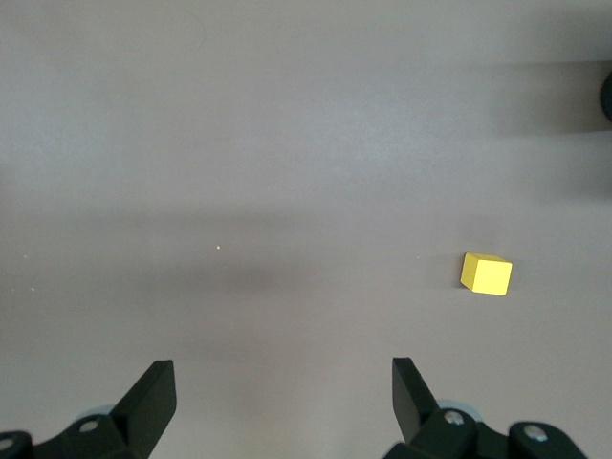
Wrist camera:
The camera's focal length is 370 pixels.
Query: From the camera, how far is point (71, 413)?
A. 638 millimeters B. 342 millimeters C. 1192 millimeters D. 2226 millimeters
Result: A
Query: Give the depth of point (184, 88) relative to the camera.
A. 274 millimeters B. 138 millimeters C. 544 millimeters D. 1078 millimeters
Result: C
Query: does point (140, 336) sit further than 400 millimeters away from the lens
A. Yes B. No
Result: A
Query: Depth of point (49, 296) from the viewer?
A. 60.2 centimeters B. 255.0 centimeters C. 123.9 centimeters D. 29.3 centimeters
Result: A
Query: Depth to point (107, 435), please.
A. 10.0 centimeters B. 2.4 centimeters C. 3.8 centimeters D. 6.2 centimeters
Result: A
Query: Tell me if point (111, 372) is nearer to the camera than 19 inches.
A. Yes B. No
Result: B
